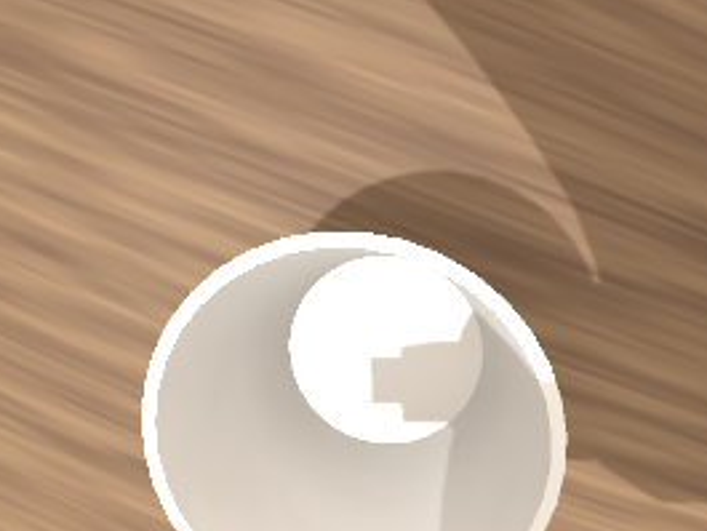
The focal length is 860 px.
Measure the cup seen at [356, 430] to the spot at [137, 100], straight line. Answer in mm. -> 116 millimetres
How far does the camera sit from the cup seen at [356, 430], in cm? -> 24.7 centimetres
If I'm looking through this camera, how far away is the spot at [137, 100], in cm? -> 24.4 centimetres
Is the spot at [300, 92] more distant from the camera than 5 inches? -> yes
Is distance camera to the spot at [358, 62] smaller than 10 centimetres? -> no
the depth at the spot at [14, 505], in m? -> 0.273 metres
